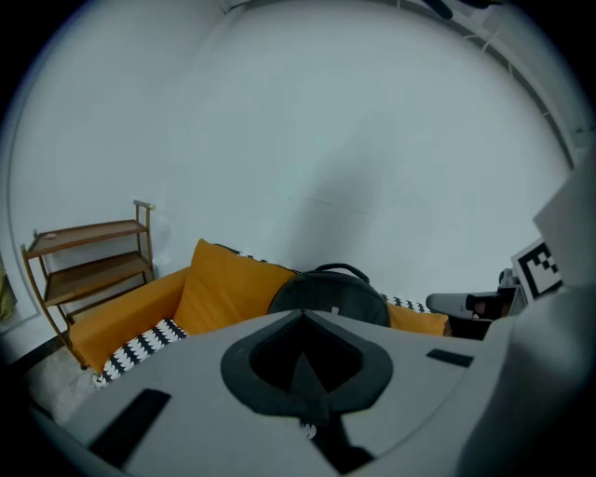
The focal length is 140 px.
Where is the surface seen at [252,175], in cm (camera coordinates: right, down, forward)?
(-19.9, -27.0, 55.1)

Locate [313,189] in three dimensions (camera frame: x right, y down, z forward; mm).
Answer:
(51, -188, 514)

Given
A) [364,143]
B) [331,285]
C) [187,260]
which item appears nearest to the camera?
[331,285]

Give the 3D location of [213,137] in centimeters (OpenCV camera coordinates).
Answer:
(-43.1, -51.1, 55.1)

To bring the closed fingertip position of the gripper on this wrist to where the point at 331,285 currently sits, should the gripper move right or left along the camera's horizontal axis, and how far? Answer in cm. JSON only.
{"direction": "right", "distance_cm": 7.6}

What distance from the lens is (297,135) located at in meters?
0.486

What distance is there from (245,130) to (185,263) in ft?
2.734

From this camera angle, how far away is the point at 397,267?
1.602 ft

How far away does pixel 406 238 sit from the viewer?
1.538 ft

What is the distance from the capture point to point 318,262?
0.552 metres

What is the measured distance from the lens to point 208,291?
444 mm

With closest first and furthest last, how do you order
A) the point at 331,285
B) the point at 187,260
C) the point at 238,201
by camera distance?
the point at 331,285 → the point at 238,201 → the point at 187,260

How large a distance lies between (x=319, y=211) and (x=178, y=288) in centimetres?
65.0

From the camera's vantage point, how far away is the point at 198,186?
2.029ft

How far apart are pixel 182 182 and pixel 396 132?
1.073 meters

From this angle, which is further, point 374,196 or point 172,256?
point 172,256

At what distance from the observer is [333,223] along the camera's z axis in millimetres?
518

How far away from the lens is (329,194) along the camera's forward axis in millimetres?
506

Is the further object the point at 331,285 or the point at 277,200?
the point at 277,200

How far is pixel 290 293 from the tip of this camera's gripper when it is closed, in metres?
0.278

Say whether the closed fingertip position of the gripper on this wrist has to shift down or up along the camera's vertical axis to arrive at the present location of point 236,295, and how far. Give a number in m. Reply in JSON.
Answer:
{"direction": "down", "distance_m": 0.133}

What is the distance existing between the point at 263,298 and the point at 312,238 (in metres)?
0.282

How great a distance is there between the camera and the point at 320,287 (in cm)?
35.9

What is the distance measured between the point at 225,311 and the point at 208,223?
45.9 centimetres

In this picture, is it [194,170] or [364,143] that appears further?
[194,170]

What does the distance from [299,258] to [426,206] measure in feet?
1.812

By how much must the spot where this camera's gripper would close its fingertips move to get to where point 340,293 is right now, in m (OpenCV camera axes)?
(0.097, 0.089, 0.234)
